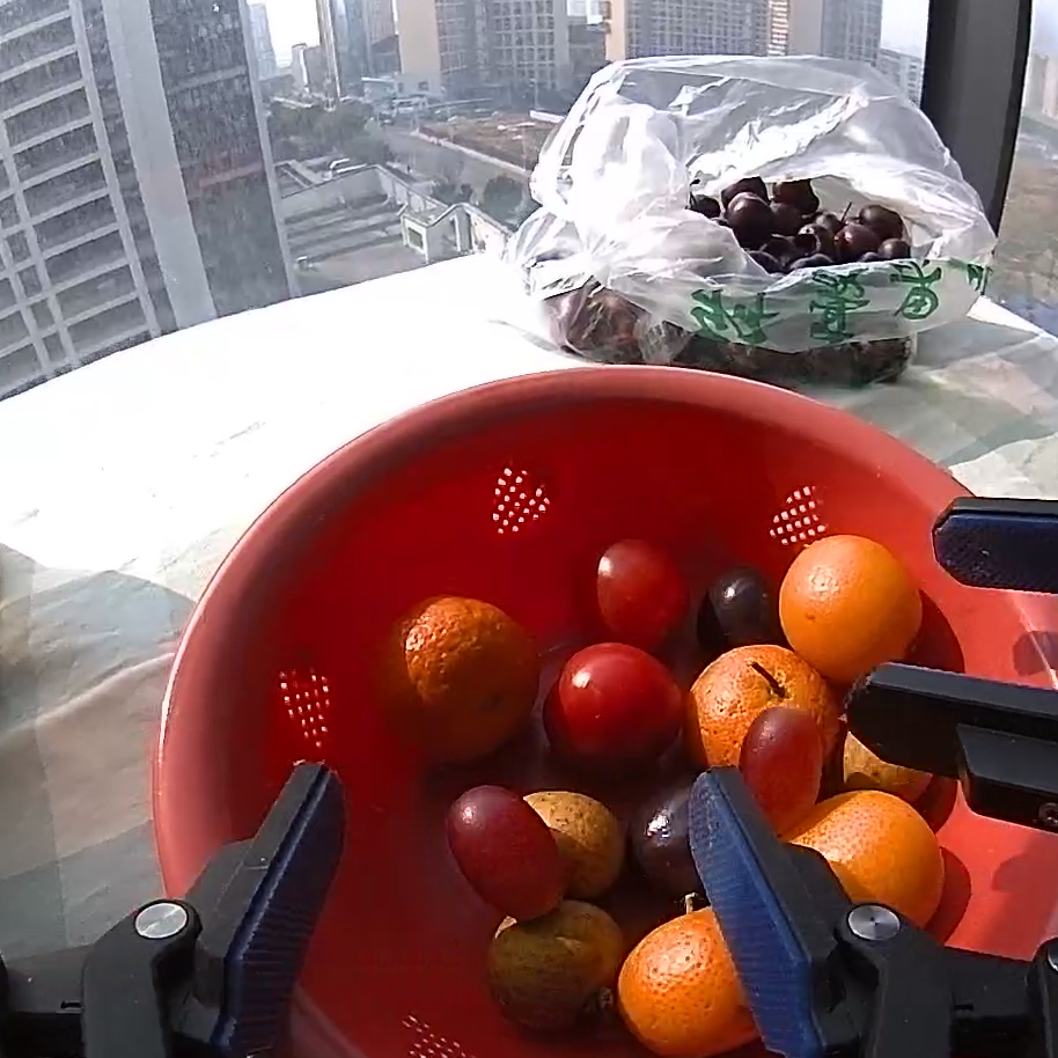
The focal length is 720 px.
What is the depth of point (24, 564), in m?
0.234
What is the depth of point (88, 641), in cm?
20.5
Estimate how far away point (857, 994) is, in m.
0.064
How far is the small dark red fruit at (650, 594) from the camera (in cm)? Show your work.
Physical span: about 2.4 cm
Edges: (596, 594), (687, 594)
Span in pixels = 687 - 596 = 91 px
Depth = focal length * physical span / span in pixels = 720 * 2.4 / 91 = 19.0 cm
